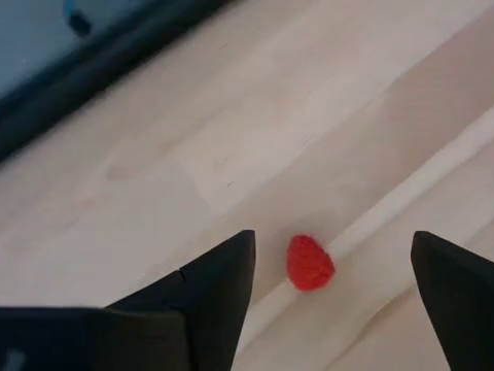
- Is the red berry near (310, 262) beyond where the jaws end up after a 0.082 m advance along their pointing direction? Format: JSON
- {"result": false}
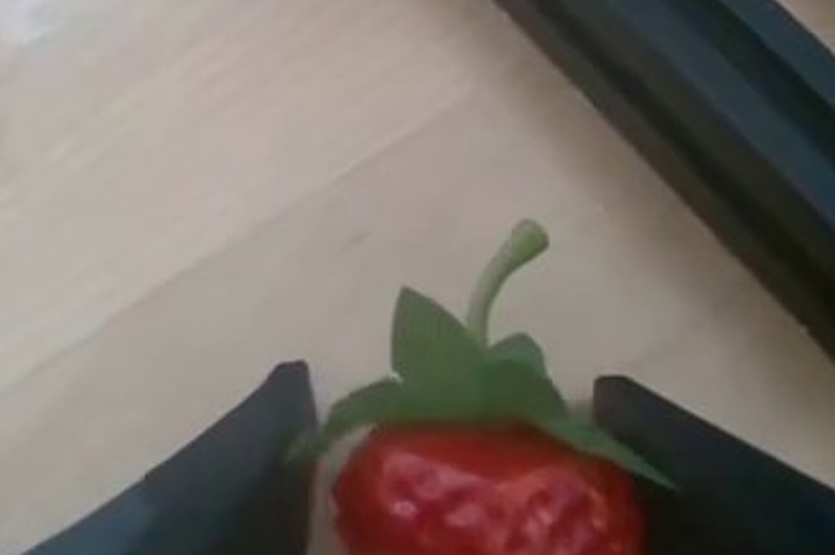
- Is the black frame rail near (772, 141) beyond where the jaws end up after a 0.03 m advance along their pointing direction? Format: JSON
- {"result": false}
